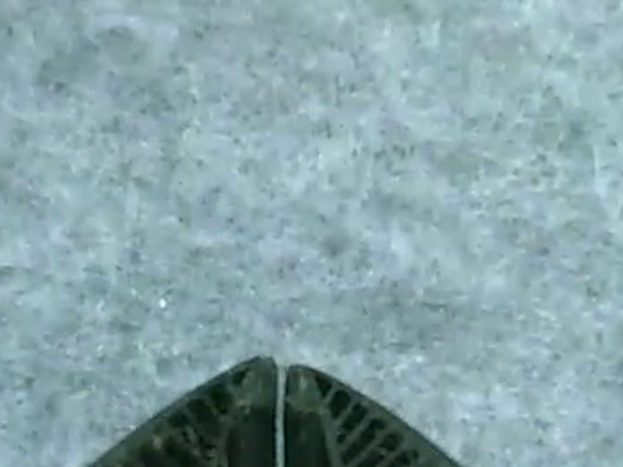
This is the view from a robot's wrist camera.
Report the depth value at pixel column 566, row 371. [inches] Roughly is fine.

5

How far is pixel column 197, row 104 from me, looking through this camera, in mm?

145

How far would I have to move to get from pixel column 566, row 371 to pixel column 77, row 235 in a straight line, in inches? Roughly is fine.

3

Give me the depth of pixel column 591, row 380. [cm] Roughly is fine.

13

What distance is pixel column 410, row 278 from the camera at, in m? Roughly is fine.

0.14

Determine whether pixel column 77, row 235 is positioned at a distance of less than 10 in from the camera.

Yes.

